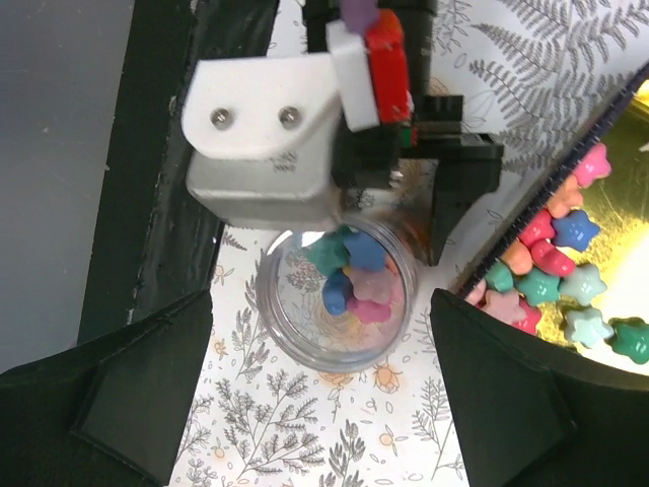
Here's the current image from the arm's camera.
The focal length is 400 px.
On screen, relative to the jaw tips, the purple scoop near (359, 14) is higher.
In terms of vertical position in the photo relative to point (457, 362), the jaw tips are further up.
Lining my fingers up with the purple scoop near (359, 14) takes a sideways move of 0.8 cm right.
